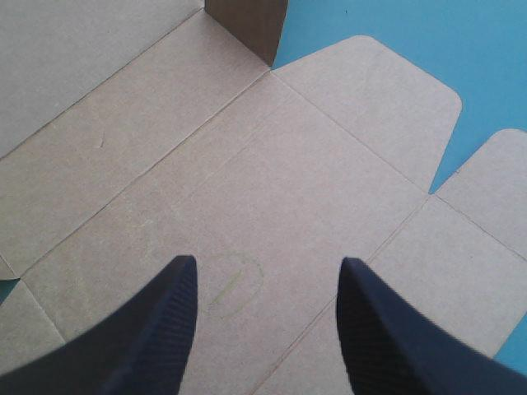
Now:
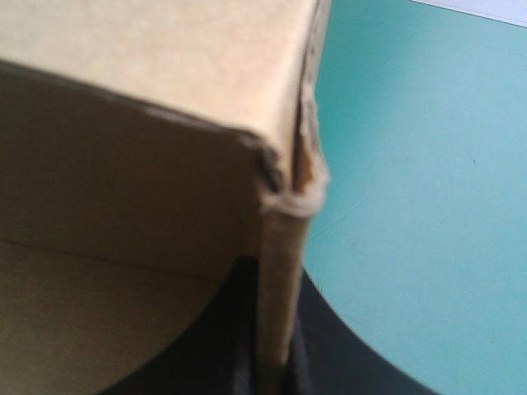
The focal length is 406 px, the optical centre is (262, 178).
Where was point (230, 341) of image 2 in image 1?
on the gripper
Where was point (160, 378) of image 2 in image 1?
on the gripper
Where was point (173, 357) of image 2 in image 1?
on the gripper
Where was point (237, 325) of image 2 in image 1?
on the gripper
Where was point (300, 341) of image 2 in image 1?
on the gripper
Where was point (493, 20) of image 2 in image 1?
out of view
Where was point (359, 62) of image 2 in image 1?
out of view
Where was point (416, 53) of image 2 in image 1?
out of view
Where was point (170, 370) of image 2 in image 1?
on the gripper
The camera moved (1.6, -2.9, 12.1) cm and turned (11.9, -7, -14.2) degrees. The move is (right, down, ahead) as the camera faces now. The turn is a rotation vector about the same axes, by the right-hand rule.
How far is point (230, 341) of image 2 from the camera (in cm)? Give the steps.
In image 1: it moves with the camera, so can't triangulate
Depth ≈ 7.6 cm
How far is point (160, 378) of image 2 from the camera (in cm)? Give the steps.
In image 1: it moves with the camera, so can't triangulate
Depth ≈ 6.3 cm
